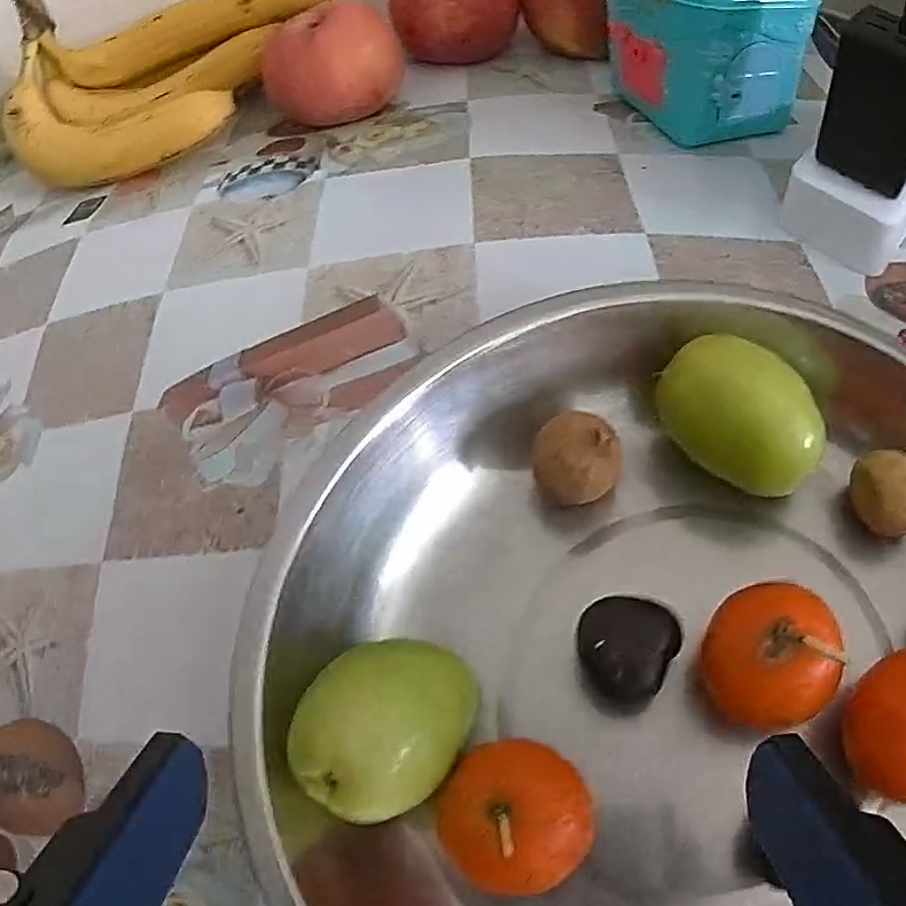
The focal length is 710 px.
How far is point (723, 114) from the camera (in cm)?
25.2
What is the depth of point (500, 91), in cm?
30.7
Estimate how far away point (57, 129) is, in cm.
30.1
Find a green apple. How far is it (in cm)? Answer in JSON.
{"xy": [382, 723], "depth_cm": 14.5}
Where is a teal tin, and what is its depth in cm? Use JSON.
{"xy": [707, 24], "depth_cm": 21.1}
